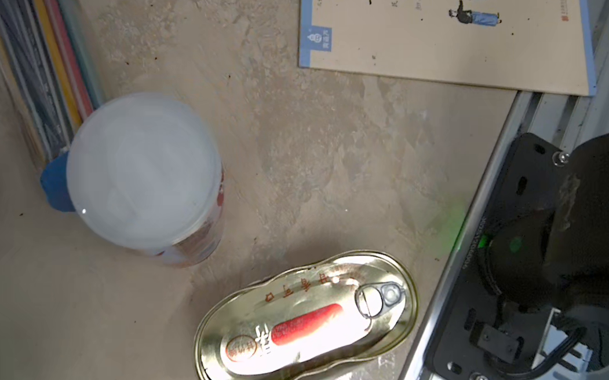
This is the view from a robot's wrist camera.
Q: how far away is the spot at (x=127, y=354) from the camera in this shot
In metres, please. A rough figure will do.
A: It's roughly 0.25 metres from the lens.
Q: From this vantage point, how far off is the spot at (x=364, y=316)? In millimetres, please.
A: Roughly 244 millimetres.
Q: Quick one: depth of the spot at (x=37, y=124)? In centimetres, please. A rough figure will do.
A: About 23 centimetres from the camera.
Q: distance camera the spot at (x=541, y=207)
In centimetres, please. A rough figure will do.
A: 32 centimetres.
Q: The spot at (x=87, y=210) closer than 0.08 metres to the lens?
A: No
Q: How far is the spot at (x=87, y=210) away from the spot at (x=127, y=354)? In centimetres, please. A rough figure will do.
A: About 14 centimetres apart.
